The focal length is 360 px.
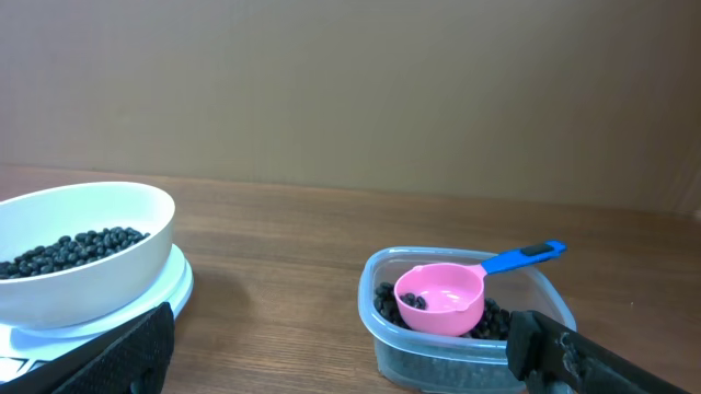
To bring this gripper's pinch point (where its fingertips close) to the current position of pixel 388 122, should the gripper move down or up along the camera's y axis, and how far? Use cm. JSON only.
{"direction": "up", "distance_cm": 15.7}

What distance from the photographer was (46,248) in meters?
0.34

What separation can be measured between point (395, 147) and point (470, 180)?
0.14 m

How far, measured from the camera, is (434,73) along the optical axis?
0.55m

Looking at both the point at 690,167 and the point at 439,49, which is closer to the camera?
the point at 439,49

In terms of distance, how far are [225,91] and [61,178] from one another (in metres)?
0.34

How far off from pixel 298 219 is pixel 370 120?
20.4 cm

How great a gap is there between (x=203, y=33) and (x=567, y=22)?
21.49 inches

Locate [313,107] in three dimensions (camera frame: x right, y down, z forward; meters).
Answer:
(-0.055, -0.146, 0.588)

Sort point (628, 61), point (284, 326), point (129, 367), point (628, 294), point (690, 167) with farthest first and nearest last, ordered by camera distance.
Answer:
point (690, 167) > point (628, 61) > point (628, 294) > point (284, 326) > point (129, 367)

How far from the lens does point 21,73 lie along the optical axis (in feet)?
1.97

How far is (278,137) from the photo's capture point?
61.3cm

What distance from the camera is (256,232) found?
489mm

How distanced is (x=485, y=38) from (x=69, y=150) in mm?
748

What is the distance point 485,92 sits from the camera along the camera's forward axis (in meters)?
0.56

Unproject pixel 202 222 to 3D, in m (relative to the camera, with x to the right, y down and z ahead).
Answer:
(-0.207, 0.038, 0.506)

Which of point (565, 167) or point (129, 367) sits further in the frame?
point (565, 167)

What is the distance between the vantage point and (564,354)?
75 mm

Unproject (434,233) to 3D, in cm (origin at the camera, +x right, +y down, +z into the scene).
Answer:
(12.5, 5.4, 50.7)

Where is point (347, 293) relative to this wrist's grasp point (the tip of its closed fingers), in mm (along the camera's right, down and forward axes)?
(1, 71, 290)

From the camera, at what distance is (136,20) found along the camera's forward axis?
0.55 m

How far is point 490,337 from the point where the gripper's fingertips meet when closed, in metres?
0.23

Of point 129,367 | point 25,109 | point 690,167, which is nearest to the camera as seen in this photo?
point 129,367

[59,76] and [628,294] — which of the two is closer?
[628,294]

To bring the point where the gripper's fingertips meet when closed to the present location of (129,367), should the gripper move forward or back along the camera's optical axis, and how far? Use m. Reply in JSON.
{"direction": "back", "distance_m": 0.019}

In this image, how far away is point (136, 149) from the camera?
0.64 m

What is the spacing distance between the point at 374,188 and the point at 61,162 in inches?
23.25
